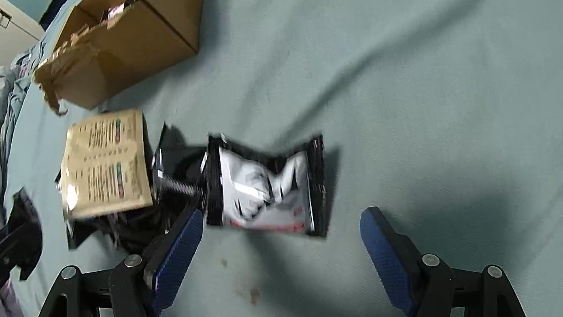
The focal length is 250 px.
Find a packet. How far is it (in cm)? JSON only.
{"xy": [256, 190], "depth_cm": 11.4}
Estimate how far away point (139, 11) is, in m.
0.13
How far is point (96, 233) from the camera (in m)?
0.18
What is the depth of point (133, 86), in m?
0.21
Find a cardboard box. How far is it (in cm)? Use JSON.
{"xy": [96, 60], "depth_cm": 15.3}
